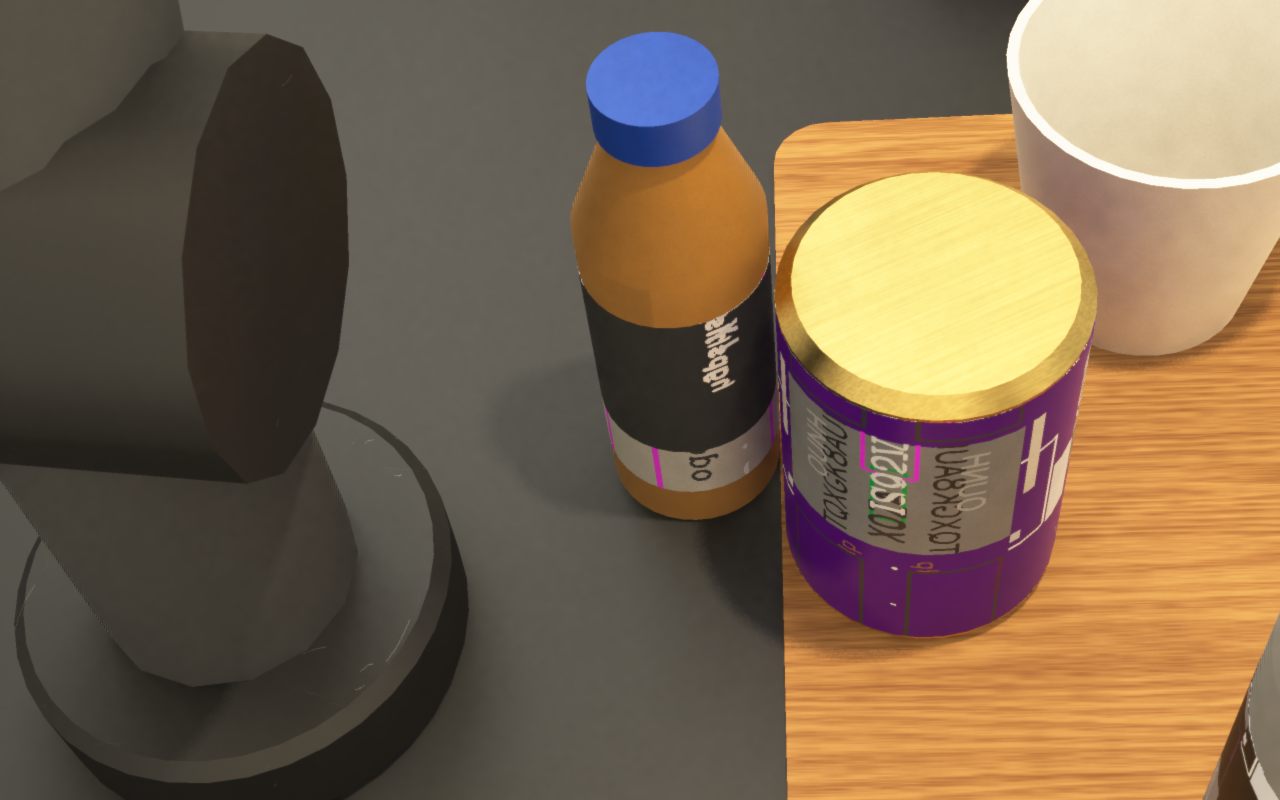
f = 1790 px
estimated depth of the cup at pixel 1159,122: 53.8 cm
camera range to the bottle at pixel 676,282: 42.3 cm
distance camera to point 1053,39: 50.5 cm
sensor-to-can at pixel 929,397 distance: 39.3 cm
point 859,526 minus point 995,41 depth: -17.1 cm
